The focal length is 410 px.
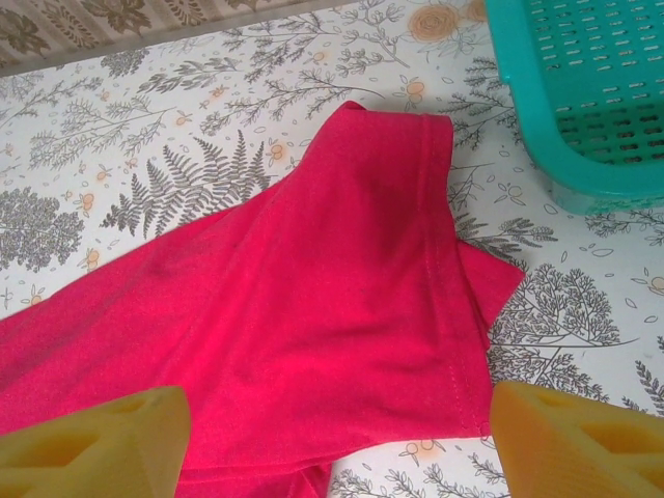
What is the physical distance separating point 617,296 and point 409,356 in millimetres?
124

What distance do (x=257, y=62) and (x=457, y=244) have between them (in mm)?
248

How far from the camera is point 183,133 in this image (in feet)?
1.176

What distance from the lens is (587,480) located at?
0.060 meters

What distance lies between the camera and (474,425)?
0.214 metres

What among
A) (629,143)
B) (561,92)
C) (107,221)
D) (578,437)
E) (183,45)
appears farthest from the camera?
(183,45)

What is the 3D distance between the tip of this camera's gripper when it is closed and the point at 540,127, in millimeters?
136

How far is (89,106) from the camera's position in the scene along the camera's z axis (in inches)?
15.95

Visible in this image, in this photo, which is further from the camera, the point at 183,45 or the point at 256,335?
the point at 183,45

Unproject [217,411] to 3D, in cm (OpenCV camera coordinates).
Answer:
(-7.2, 9.9, 24.6)

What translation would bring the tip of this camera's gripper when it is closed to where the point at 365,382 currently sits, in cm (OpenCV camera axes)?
(1.6, 4.1, 13.7)

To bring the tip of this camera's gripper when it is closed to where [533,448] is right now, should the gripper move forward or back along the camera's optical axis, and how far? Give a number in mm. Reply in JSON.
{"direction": "back", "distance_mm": 18}

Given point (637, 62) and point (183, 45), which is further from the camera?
point (183, 45)

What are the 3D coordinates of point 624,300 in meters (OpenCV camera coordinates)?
(0.164, 0.029, 0.227)

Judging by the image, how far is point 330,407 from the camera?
0.230m

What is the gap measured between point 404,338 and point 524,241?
0.098 meters

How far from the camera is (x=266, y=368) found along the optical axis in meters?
0.244

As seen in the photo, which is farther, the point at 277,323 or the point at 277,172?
the point at 277,172

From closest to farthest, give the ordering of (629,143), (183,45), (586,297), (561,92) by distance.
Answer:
(586,297), (629,143), (561,92), (183,45)

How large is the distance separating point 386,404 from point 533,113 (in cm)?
16.3

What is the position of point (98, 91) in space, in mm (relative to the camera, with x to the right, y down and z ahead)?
(-242, -160, 410)

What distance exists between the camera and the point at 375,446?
9.23 inches

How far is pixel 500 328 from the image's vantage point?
0.783 ft

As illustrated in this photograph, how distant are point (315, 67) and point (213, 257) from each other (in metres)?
0.185

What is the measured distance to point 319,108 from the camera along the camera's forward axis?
1.078ft

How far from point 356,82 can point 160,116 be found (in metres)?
0.186

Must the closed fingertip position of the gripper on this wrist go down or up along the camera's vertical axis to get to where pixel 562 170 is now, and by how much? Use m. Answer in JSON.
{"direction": "up", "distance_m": 0.066}
